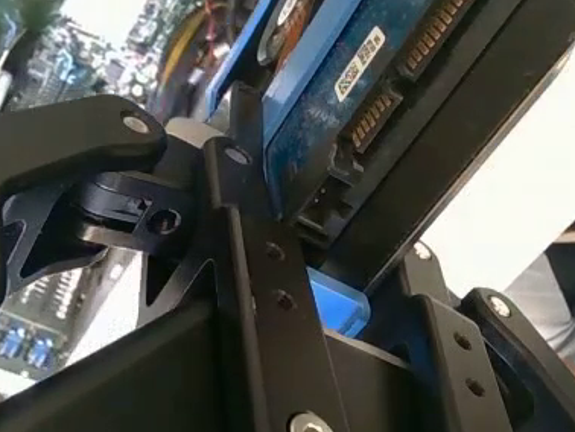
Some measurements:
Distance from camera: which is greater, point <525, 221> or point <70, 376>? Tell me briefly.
Point <525, 221>, by depth.
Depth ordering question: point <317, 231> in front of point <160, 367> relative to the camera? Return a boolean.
False
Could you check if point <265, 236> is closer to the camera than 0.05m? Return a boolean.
False
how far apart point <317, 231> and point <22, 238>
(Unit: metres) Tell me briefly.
Close to 0.050m.
